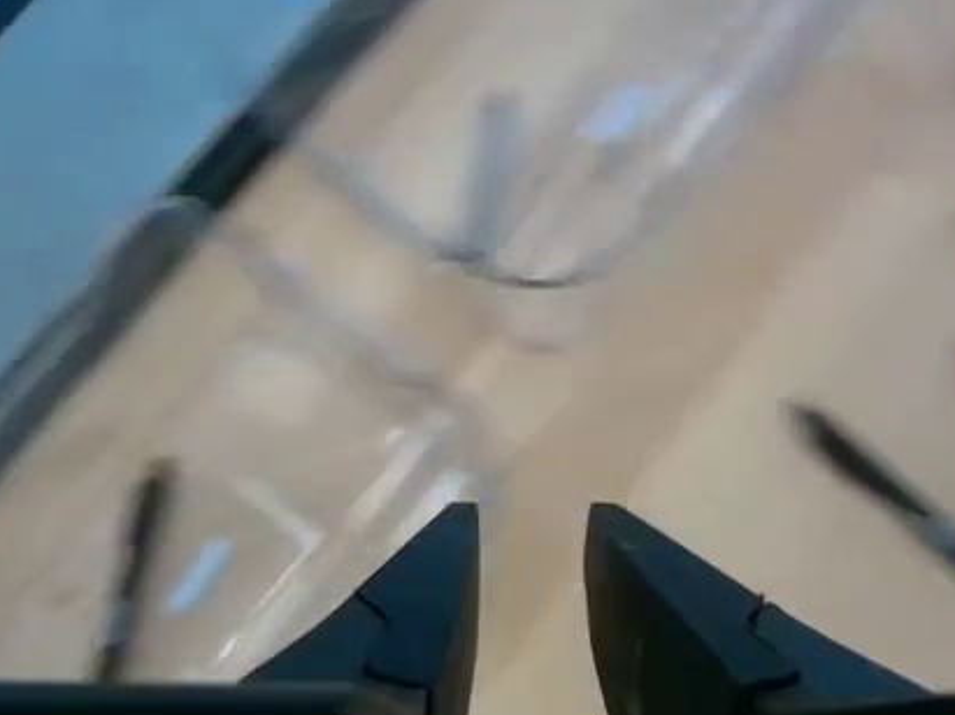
<question>What's the approach-axis offset to the pen located at 844,453 from the fingertips? Tell me briefly.</question>
<answer>Around 7.8 inches forward.</answer>
<question>If the gripper were to line up with the pen located at 844,453, would it shift left or right? Tell me briefly.</question>
<answer>My answer: right.</answer>
